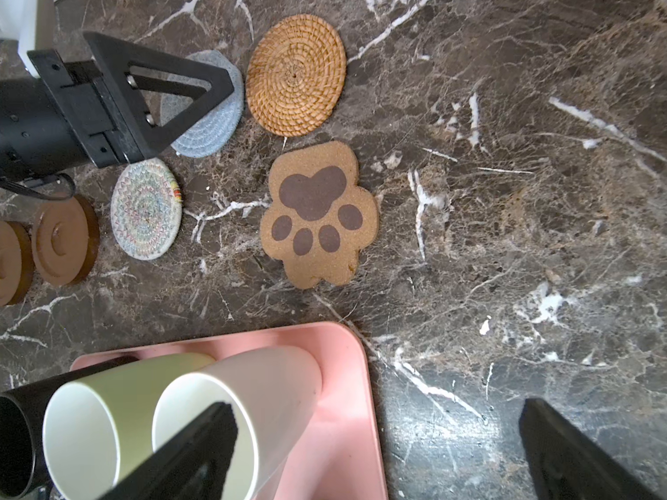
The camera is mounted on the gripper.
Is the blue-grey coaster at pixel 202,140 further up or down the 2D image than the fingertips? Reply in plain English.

In the 2D image, the blue-grey coaster at pixel 202,140 appears further up.

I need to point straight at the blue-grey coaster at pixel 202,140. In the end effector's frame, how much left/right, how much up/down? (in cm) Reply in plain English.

Aligning the claw with the blue-grey coaster at pixel 202,140 in the end effector's frame takes 18.3 cm left and 4.2 cm up.

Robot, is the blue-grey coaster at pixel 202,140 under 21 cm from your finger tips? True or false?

False.

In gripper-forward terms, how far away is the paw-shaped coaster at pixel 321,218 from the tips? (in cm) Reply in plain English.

The paw-shaped coaster at pixel 321,218 lies ahead of the gripper tips, along the gripper axis, by 18.8 cm.

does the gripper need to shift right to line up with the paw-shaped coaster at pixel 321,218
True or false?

False.

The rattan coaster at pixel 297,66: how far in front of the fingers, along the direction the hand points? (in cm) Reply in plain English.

Ignoring sideways offset, the rattan coaster at pixel 297,66 is ahead of the fingertips along the tool axis by 25.8 cm.

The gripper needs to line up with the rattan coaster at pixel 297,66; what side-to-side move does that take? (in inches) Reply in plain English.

The TCP must translate sideways to align with the rattan coaster at pixel 297,66, by 3.1 in left.

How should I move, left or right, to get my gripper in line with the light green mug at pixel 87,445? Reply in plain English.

Measured against the claw, the light green mug at pixel 87,445 lies left.

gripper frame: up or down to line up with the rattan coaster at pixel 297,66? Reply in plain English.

To aim directly at the rattan coaster at pixel 297,66, the end effector must shift, in its own frame, up.

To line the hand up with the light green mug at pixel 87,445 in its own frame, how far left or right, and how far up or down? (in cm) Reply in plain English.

The in-plane displacement from the gripper axis to the light green mug at pixel 87,445 amounts to 23.1 cm left and 14.9 cm down.

